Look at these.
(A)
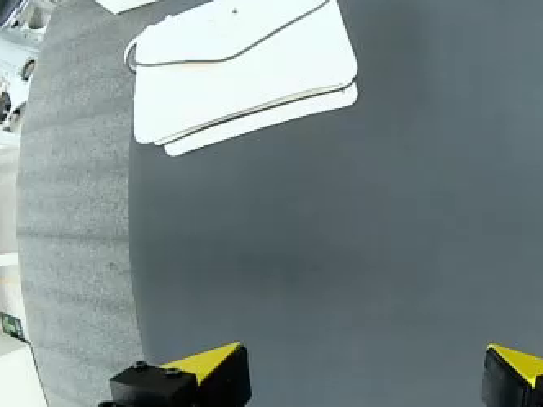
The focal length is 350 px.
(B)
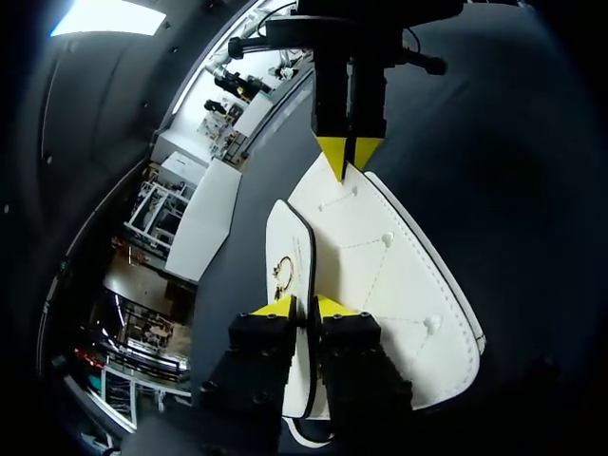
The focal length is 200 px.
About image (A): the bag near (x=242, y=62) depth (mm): 272
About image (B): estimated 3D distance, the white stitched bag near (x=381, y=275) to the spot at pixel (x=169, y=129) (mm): 6815
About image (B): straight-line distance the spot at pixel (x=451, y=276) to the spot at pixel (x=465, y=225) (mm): 38
